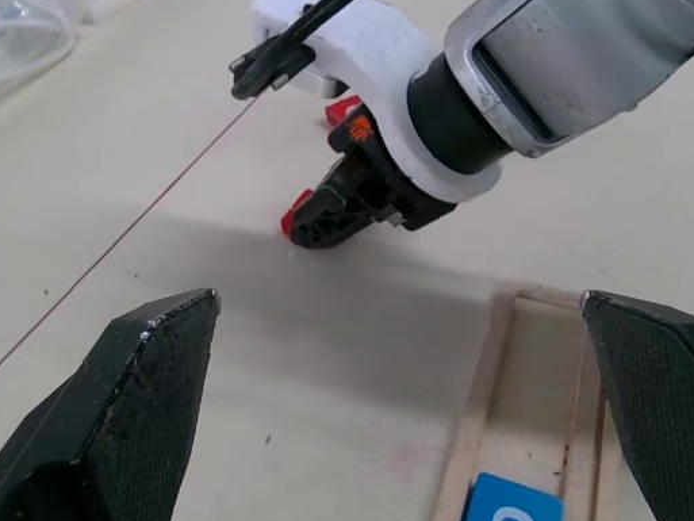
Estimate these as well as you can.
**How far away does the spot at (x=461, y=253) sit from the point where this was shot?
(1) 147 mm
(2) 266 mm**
(2)

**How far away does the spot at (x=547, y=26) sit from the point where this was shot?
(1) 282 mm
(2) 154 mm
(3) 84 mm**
(2)

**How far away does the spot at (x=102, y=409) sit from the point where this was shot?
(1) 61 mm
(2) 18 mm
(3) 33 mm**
(1)

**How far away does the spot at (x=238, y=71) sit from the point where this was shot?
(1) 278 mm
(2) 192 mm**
(2)

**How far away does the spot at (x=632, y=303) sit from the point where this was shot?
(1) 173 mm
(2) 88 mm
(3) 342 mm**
(2)

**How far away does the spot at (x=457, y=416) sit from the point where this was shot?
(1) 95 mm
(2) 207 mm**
(2)

